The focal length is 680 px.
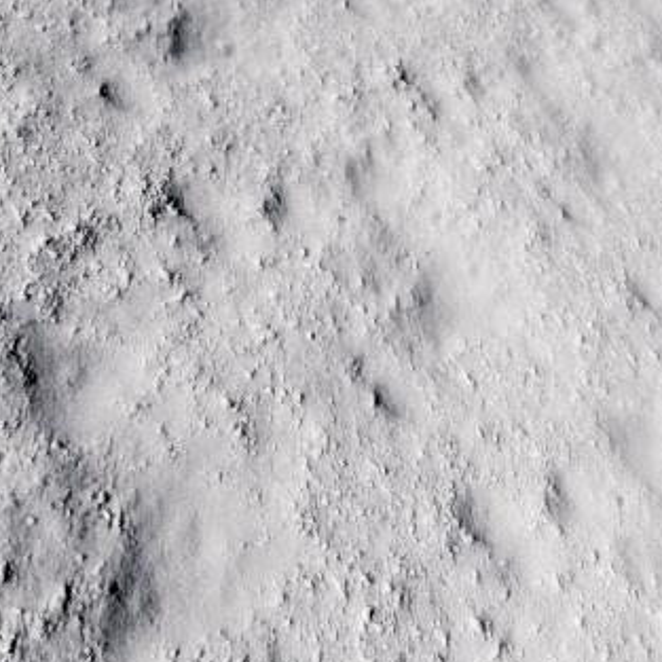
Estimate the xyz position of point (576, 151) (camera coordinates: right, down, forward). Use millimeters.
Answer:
(3563, -2637, 9627)

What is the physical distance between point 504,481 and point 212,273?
350 cm

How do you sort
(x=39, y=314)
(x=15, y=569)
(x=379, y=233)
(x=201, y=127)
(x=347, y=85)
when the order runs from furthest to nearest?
(x=347, y=85) → (x=379, y=233) → (x=201, y=127) → (x=39, y=314) → (x=15, y=569)

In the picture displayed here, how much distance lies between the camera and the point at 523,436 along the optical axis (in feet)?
23.3

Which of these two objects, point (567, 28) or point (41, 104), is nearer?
point (41, 104)

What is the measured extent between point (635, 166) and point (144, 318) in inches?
304

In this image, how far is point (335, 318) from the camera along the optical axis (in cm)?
683

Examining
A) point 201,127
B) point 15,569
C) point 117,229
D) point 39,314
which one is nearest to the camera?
point 15,569

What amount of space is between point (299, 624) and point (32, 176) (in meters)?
4.42

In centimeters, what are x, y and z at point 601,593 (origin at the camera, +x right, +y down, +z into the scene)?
(258, 247, 661)

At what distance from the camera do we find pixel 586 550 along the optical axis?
6756 millimetres

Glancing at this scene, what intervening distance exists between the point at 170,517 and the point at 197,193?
314 centimetres

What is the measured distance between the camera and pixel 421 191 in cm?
817

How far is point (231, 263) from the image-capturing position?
21.5ft

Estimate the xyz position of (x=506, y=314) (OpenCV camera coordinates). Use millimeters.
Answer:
(2021, -220, 7767)

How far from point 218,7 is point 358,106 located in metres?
2.07

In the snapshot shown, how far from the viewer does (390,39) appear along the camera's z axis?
9.25 meters

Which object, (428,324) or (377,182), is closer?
(428,324)

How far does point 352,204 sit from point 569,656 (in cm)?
493

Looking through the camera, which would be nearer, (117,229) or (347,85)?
(117,229)

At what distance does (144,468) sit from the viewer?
17.8ft

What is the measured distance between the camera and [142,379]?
570 centimetres

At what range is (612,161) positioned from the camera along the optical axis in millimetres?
9793
